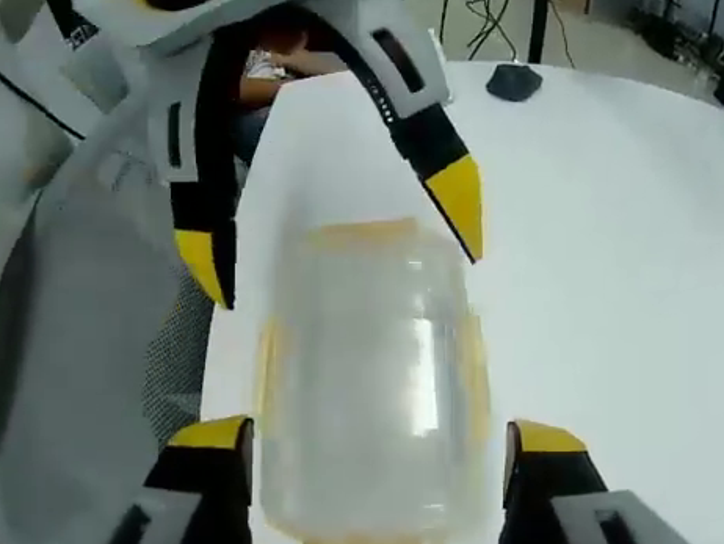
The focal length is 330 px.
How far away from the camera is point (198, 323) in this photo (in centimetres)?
29.7

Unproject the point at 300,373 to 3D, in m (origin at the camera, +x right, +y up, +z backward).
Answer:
(-0.046, -0.076, -0.235)

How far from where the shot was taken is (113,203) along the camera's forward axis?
0.781 ft

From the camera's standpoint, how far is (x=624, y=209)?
0.853 ft

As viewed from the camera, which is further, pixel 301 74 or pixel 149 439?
pixel 301 74

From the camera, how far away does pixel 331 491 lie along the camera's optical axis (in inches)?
7.40

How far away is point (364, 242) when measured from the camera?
0.286m

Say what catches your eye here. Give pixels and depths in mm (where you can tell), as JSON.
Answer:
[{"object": "container", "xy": [364, 394], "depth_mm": 221}, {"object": "chair", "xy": [90, 331]}]

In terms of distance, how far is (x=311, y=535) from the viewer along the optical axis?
17.2 centimetres

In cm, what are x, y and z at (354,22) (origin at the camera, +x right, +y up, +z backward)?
(-0.3, 8.2, -8.7)

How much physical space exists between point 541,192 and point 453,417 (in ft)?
0.746

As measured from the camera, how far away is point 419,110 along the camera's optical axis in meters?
0.103

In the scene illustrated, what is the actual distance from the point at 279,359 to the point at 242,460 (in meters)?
0.170

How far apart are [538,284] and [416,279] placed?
0.101 meters

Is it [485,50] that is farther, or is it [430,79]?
[485,50]

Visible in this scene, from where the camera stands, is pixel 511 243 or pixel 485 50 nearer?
pixel 511 243

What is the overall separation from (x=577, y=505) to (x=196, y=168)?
0.166 meters

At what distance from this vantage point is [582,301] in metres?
0.225
